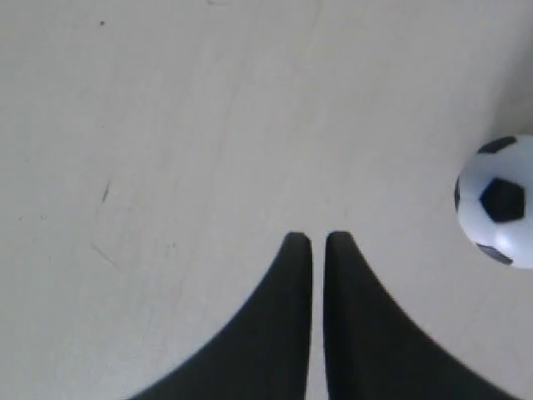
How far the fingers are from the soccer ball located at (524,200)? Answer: About 0.052 m
